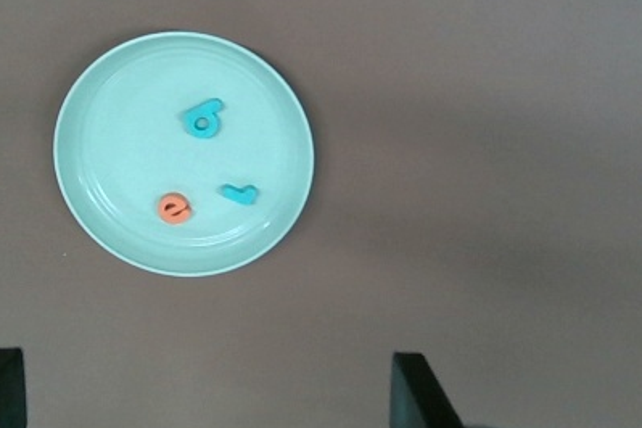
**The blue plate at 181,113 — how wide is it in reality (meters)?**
0.198

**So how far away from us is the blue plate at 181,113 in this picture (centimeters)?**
48.4

